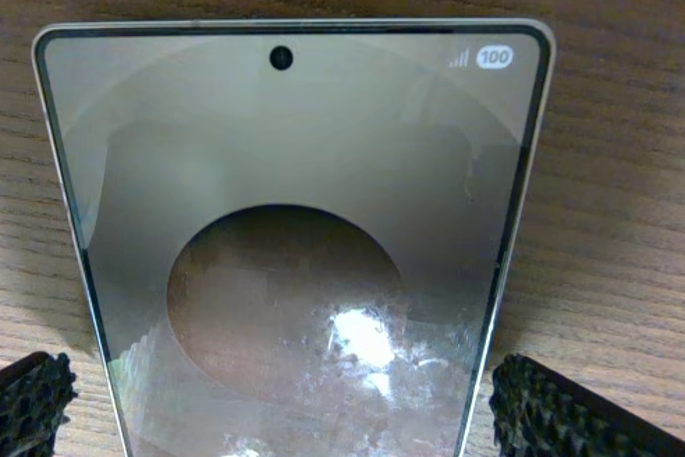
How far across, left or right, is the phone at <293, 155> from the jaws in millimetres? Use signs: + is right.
+3
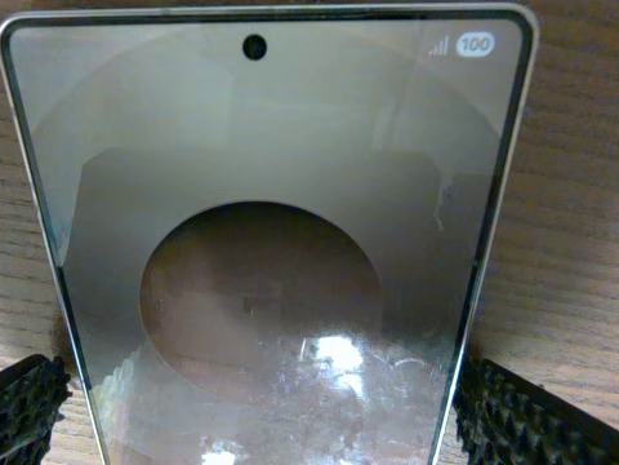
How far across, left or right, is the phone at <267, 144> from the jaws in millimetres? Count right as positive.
+2
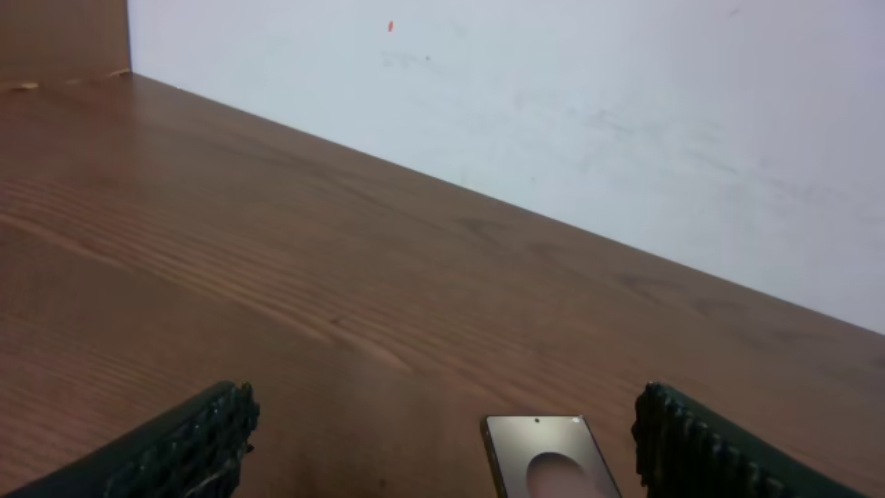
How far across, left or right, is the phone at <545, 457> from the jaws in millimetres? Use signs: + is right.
+62
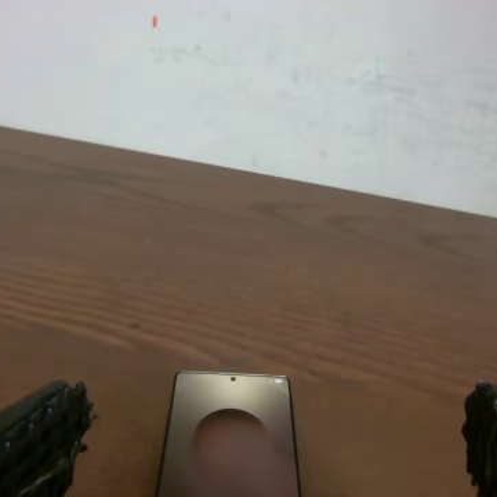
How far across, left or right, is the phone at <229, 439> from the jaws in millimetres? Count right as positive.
-29
